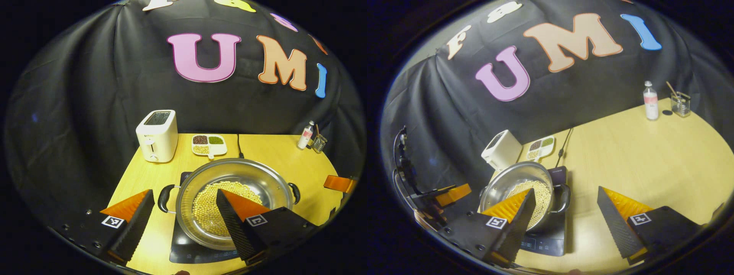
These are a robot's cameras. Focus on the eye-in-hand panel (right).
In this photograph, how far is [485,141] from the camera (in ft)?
2.620

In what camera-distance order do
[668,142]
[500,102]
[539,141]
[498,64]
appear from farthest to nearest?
1. [539,141]
2. [500,102]
3. [498,64]
4. [668,142]

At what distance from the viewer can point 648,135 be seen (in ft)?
1.168

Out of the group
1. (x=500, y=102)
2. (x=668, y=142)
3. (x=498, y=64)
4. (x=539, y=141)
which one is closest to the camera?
(x=668, y=142)

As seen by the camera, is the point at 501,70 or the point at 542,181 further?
the point at 501,70

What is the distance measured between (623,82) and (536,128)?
54.7 centimetres

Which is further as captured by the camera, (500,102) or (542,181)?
(500,102)

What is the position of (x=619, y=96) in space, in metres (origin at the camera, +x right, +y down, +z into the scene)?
(0.335, -0.236, 0.509)

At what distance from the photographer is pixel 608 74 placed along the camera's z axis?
0.444 metres

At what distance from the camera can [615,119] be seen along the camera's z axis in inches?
21.63

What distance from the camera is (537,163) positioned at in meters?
0.319

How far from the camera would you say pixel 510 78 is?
0.514m

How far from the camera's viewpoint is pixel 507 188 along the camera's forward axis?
1.198 ft

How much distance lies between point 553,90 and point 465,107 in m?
0.572

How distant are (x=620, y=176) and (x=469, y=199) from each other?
0.878 meters

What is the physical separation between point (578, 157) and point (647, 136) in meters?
0.295

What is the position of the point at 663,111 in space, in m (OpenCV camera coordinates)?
(0.541, -0.153, 0.392)

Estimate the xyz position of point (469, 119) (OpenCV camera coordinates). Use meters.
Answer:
(-0.556, -0.141, 0.691)

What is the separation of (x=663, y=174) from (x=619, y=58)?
0.549 metres

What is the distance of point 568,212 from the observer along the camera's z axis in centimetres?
29.6

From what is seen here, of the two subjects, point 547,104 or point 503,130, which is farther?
point 503,130

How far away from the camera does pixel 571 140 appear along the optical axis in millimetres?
589

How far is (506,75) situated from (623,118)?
617mm
